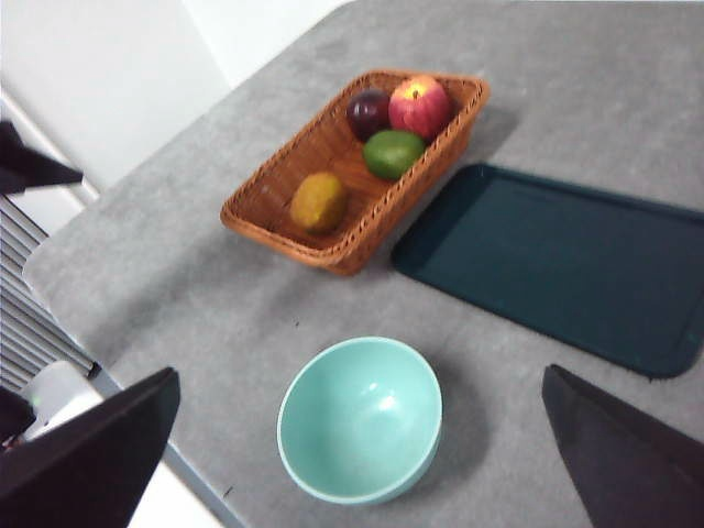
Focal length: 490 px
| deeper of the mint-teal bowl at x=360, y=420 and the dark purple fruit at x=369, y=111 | dark purple fruit |
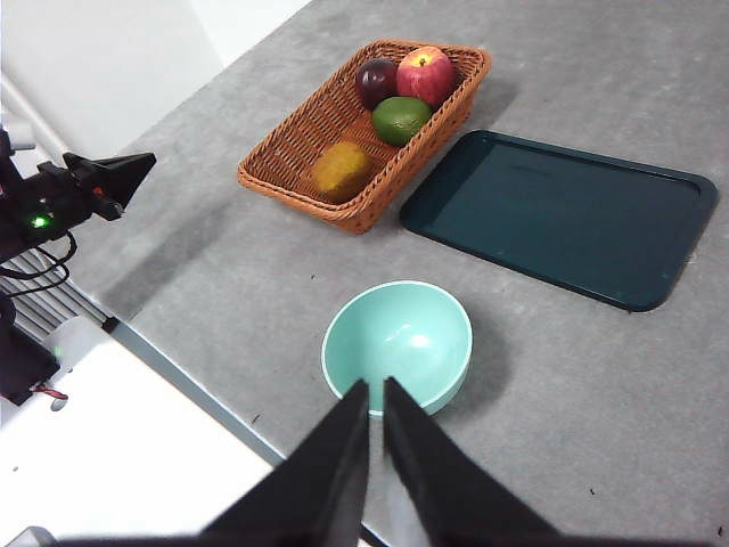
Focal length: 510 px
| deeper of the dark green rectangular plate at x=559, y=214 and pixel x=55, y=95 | pixel x=55, y=95 |
